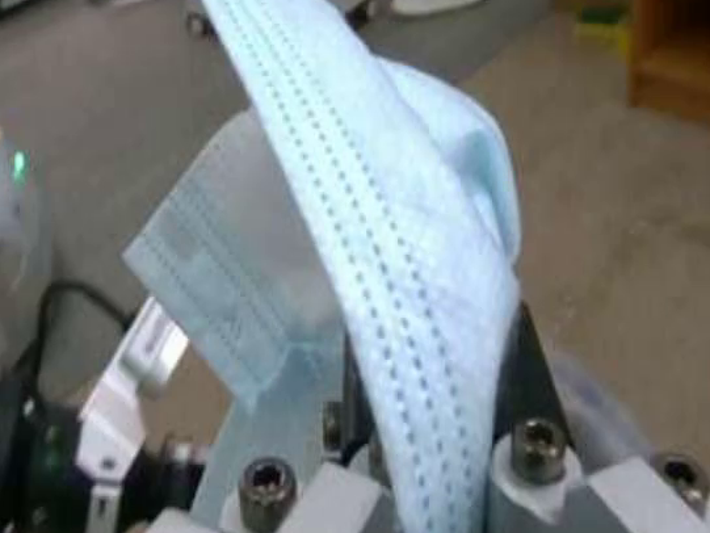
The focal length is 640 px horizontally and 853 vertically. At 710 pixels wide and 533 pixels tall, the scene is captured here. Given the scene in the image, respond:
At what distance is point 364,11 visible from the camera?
5.908 feet

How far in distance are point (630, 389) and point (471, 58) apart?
2.863 feet

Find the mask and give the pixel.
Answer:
(381, 209)

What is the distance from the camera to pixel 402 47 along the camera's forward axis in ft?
5.411

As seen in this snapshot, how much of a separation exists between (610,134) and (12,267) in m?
1.092

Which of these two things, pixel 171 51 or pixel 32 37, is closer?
pixel 171 51

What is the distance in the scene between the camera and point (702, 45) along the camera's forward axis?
1.221 metres

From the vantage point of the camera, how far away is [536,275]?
1.004m

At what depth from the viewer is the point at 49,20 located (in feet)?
8.046

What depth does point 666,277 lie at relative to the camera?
945 millimetres

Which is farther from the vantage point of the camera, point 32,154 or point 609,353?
point 32,154

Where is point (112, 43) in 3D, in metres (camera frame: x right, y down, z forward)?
(-0.796, -0.546, 2.130)

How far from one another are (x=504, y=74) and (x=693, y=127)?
42.5 cm

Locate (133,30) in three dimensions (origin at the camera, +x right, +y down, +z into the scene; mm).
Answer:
(-740, -589, 2167)

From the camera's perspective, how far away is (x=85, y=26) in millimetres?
2315

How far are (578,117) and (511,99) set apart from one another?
156 millimetres

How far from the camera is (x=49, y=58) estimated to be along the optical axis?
215.9cm
